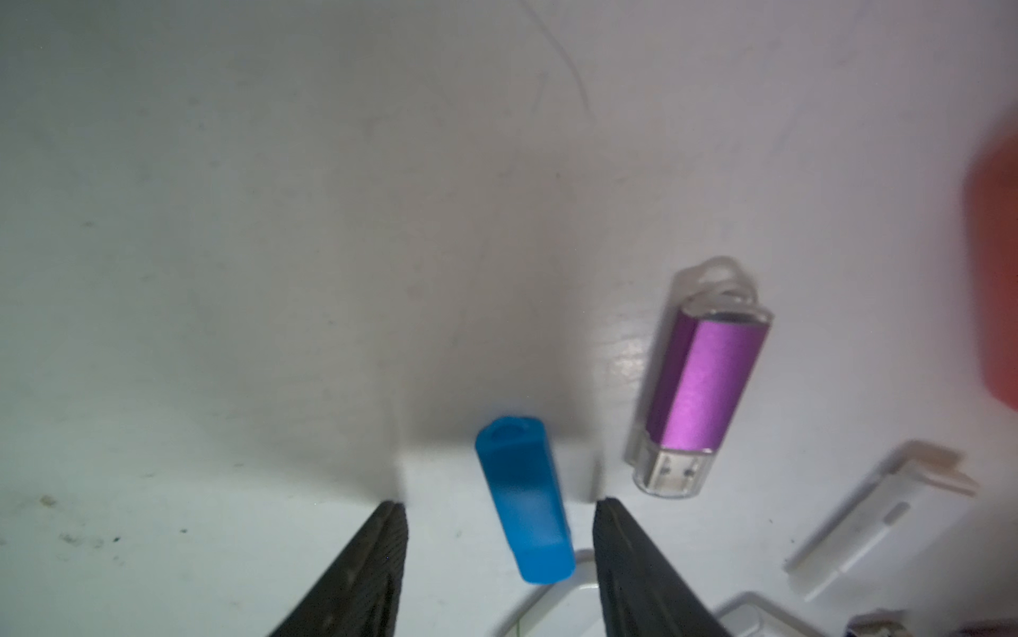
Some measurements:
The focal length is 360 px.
For the blue usb flash drive at pixel column 514, row 452, the width is 1.7 cm.
